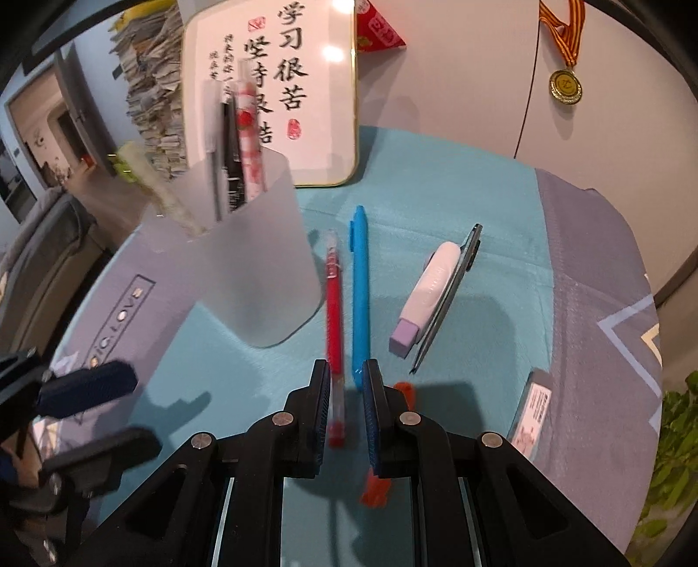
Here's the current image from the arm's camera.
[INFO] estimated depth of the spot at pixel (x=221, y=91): 7.4 inches
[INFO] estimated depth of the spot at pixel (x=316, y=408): 3.3 inches
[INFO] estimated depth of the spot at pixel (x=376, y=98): 17.1 inches
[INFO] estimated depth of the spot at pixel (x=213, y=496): 2.0 inches
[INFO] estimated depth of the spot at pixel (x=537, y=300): 6.2 inches
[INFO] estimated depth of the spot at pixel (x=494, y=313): 6.2 inches
